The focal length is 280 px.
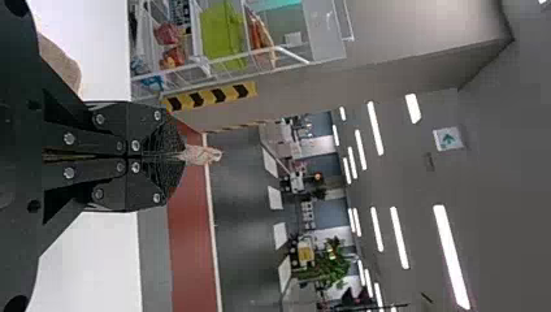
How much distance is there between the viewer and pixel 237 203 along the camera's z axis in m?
4.077

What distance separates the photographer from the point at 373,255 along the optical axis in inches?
365.49

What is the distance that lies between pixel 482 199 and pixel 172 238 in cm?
287.9

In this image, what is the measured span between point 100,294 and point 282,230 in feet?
23.869

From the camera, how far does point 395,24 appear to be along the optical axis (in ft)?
7.032

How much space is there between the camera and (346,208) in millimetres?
12294

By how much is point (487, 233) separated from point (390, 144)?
2.947 m

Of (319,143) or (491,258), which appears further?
(319,143)

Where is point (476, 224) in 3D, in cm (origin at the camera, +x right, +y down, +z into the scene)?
(206.1, 72.9, 293.4)

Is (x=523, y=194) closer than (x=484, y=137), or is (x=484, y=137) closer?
(x=523, y=194)

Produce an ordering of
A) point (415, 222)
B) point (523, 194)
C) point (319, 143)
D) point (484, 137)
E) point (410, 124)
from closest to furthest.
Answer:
point (523, 194) < point (484, 137) < point (410, 124) < point (415, 222) < point (319, 143)

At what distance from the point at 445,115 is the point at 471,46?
1.304 meters

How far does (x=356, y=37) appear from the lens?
2.169 m

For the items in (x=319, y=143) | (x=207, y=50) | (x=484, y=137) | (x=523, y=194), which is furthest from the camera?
(x=319, y=143)

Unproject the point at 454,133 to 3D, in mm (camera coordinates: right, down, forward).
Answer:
(1755, -217, 2821)

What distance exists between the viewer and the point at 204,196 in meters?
2.916

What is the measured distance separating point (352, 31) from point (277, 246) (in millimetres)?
5266

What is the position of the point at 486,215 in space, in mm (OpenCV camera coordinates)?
(2009, 587, 2714)

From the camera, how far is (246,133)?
17.825ft

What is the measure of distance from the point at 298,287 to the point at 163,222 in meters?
6.468

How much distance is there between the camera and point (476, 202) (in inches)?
112.74

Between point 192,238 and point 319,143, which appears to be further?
point 319,143

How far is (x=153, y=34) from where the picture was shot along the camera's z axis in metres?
1.616
